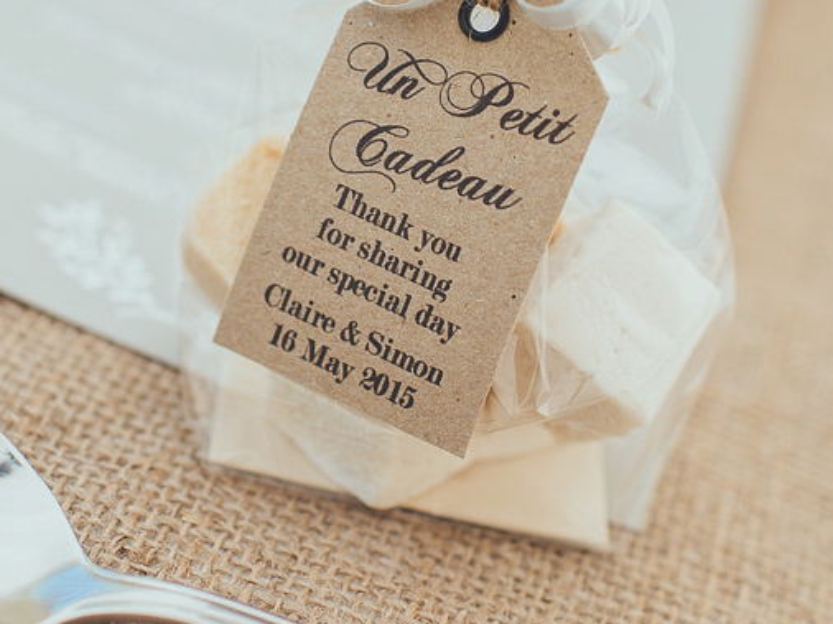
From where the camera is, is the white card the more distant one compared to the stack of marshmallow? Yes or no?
Yes.
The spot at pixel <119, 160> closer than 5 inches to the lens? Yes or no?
No.
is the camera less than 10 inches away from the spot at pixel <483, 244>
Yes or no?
Yes.
